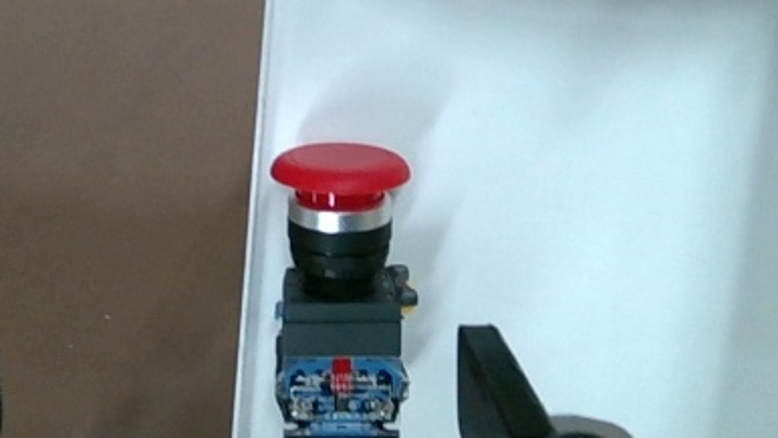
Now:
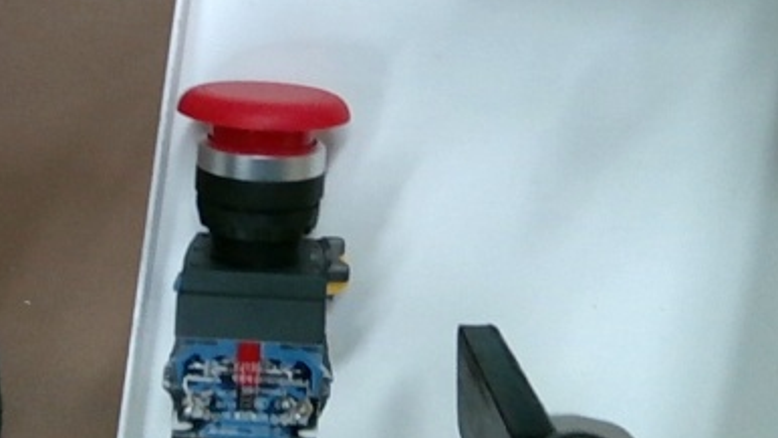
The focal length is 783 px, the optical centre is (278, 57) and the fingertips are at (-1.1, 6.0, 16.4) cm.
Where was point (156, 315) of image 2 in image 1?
[256, 334]
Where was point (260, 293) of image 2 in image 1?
[347, 319]
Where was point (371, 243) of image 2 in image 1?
[429, 267]
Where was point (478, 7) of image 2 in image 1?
[506, 66]
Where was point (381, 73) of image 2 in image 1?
[432, 130]
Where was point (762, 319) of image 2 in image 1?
[750, 310]
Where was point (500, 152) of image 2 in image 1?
[531, 186]
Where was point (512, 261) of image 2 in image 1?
[546, 274]
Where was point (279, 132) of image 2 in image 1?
[356, 194]
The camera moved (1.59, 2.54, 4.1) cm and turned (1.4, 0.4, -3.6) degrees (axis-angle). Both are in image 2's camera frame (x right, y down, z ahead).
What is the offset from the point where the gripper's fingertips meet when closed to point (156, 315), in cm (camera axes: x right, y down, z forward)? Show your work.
Match in image 1: (256, 334)
Lens distortion: small
With the camera's turn undone = (256, 334) rotated by (-1.4, -0.4, 3.6) degrees = (232, 354)
Shift in x = 232 - 156 = 76 px
Pixels from centre = 232 - 278 = -46 px
Depth = (focal length × move right - pixels from centre × move ahead) / shift = (783 × 1.59 - (-46) × 4.1) / 76 = (1244.97 - (-188.6)) / 76 = 1433.57 / 76 = 18.9 cm
Right of the camera = (x - centre x) × depth / focal length = (156 - 278) × 18.9 / 783 = -2.9 cm
Down from the camera = (y - centre y) × depth / focal length = (315 - 57) × 18.9 / 783 = 6.2 cm
From the fingertips = (right, down, depth) - fingertips = (-2.9, 6.2, 18.9) - (-1.1, 6.0, 16.4) = (-1.8, 0.2, 2.5) cm
Would the fingertips close on that exact spot? no
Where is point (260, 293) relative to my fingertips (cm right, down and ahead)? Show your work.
Match in image 1: (347, 319)
Lens distortion: small
With the camera's turn undone = (347, 319) rotated by (-1.4, -0.4, 3.6) degrees = (325, 344)
Shift in x = 325 - 260 = 65 px
Pixels from centre = 325 - 278 = 47 px
Depth = (focal length × move right - pixels from centre × move ahead) / shift = (783 × 1.59 - 47 × 4.1) / 65 = (1244.97 - 192.7) / 65 = 1052.27 / 65 = 16.2 cm
Right of the camera = (x - centre x) × depth / focal length = (260 - 278) × 16.2 / 783 = -0.4 cm
Down from the camera = (y - centre y) × depth / focal length = (293 - 57) × 16.2 / 783 = 4.9 cm
From the fingertips = (right, down, depth) - fingertips = (-0.4, 4.9, 16.2) - (-1.1, 6.0, 16.4) = (0.7, -1.1, -0.2) cm
Would the fingertips close on that exact spot? maybe
